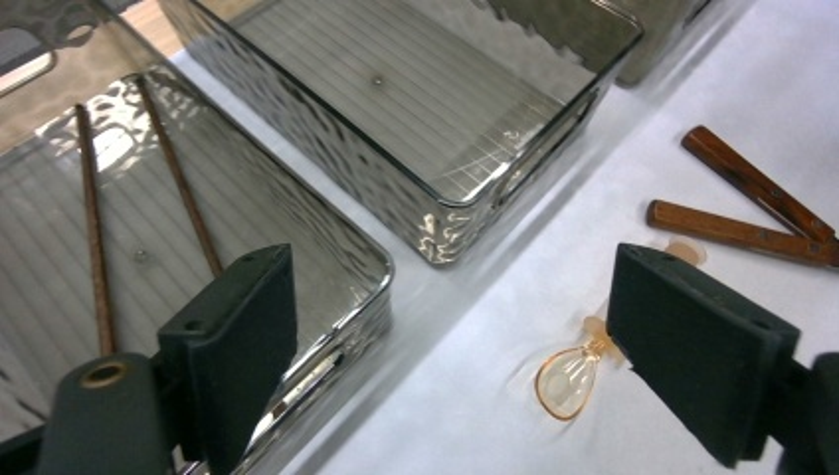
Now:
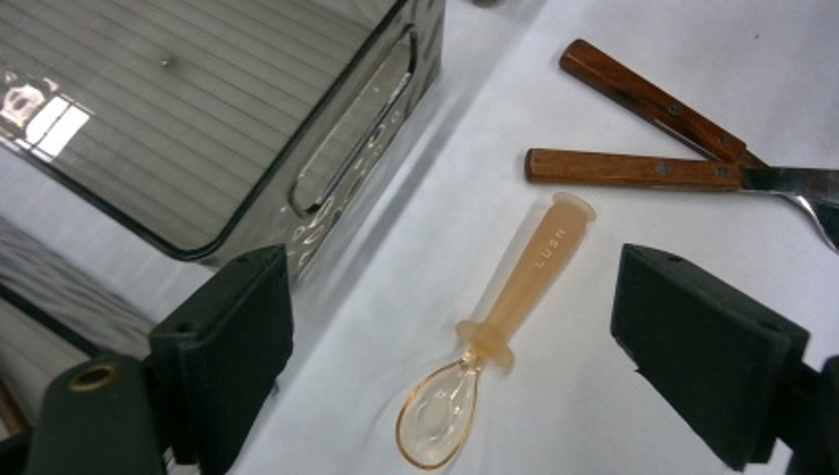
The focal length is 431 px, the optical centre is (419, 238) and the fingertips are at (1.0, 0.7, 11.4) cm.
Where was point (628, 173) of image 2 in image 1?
[733, 233]
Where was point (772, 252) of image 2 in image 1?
out of view
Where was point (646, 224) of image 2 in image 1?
[743, 277]
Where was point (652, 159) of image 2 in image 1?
[754, 227]
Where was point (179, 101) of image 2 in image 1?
[380, 109]
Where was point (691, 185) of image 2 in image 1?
[786, 253]
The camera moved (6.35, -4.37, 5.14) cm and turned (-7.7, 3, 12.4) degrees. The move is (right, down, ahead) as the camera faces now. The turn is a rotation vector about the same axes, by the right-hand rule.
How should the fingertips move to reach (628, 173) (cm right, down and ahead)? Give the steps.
In image 1: (733, 233)
Lens distortion: small
With the camera's turn undone = (733, 233) rotated by (7.7, -3, -12.4) degrees = (692, 112)
Shift in x = 692 - 628 = 64 px
Pixels from centre = 692 - 419 = 273 px
Depth = (focal length · move right - pixels from centre · move ahead) / shift = (431 · 6.35 - 273 · 5.14) / 64 = (2736.85 - 1403.22) / 64 = 1333.63 / 64 = 20.8 cm
Right of the camera = (x - centre x) · depth / focal length = (628 - 419) · 20.8 / 431 = 10.1 cm
Down from the camera = (y - centre y) · depth / focal length = (173 - 238) · 20.8 / 431 = -3.1 cm
Offset = (right, down, depth) - fingertips = (10.1, -3.1, 20.8) - (1.0, 0.7, 11.4) = (9.1, -3.8, 9.4) cm
Between the fingers? no
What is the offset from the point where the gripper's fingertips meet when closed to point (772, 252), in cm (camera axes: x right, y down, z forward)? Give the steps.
In image 1: out of view, so can't triangulate
Depth ≈ 19.7 cm
Right of the camera ≈ 16.4 cm
Down from the camera ≈ 0.7 cm
Offset = (right, down, depth) - fingertips = (16.4, 0.7, 19.7) - (1.0, 0.7, 11.4) = (15.4, 0.0, 8.3) cm
Between the fingers? no
